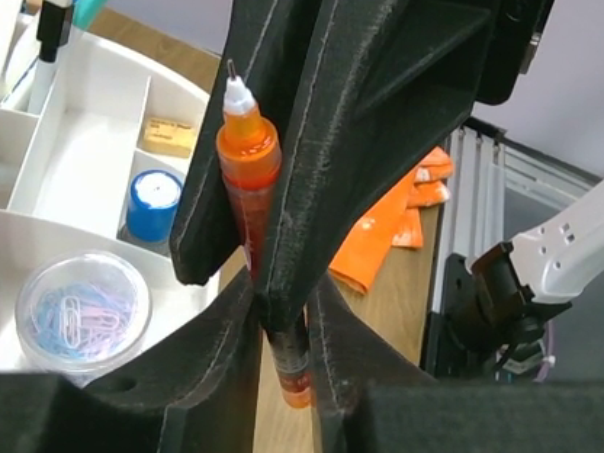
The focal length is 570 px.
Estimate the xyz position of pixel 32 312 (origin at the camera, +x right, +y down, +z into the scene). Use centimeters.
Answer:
(-12.3, 3.9, 26.2)

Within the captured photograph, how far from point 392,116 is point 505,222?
27.49 inches

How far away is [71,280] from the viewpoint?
276 millimetres

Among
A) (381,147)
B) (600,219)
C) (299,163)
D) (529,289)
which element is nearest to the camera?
(299,163)

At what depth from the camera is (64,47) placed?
315 mm

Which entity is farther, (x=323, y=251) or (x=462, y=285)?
(x=462, y=285)

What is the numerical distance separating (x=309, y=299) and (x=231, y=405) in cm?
2.9

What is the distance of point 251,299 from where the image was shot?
11.8cm

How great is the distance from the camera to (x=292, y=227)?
9.1 cm

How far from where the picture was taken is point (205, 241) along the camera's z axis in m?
0.095

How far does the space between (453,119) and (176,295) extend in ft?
0.764

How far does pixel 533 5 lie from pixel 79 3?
271 mm

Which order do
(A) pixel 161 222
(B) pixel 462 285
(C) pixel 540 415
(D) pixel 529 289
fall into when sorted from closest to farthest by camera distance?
(C) pixel 540 415
(A) pixel 161 222
(D) pixel 529 289
(B) pixel 462 285

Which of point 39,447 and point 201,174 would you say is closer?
point 39,447

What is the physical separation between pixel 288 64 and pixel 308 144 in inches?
0.60

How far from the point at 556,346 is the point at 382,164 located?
65.1cm

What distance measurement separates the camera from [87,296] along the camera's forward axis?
0.278 metres

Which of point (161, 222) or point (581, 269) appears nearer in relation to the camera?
point (161, 222)

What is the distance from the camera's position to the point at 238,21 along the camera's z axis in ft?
0.302

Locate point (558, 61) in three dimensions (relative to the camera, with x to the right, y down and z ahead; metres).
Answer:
(0.354, -0.228, 0.770)

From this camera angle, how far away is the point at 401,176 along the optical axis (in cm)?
12.3

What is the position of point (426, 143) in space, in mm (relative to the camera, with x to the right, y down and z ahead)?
(28, -19, 127)

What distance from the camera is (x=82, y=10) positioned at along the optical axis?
0.313 meters
